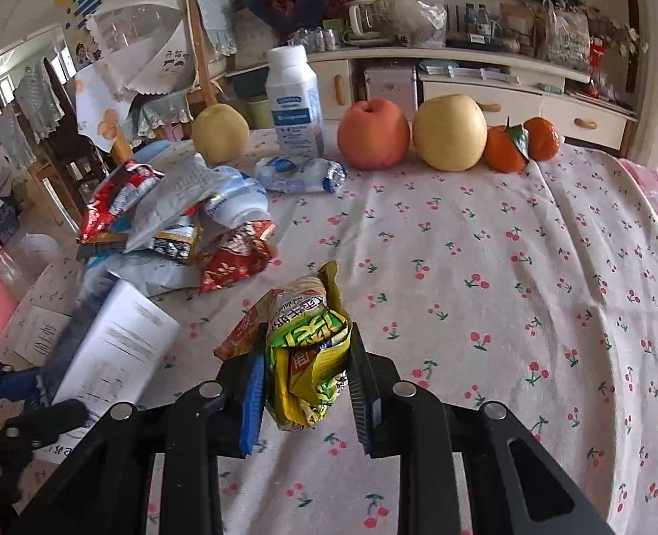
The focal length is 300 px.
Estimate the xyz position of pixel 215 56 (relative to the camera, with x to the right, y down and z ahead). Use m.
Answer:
(-0.520, -0.988, 1.088)

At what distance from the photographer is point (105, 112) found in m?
0.95

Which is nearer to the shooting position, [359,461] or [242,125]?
[359,461]

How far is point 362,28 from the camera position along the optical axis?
3.214ft

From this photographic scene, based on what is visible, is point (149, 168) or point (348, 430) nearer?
point (348, 430)

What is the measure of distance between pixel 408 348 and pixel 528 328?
81mm

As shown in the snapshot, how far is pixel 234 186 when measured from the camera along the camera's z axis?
0.27 m

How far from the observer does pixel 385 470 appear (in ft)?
0.40

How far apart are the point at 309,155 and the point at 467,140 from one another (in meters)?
0.17

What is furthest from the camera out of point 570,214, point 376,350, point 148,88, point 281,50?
point 148,88

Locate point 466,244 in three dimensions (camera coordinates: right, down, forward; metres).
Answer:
(0.105, -0.016, 0.214)

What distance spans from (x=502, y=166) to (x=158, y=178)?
36.2cm

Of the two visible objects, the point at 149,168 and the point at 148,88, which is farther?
the point at 148,88

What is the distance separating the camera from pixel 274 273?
0.22 metres

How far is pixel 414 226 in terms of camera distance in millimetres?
236

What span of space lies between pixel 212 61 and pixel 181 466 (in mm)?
1551

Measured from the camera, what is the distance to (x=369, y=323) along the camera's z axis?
0.18 m

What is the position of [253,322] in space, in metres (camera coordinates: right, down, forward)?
(-0.034, 0.025, 0.134)

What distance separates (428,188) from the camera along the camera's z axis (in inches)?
10.56

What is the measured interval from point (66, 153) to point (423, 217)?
5.747 feet

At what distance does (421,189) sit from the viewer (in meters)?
0.27

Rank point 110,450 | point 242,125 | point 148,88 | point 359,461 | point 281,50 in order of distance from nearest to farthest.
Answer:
point 110,450
point 359,461
point 281,50
point 242,125
point 148,88
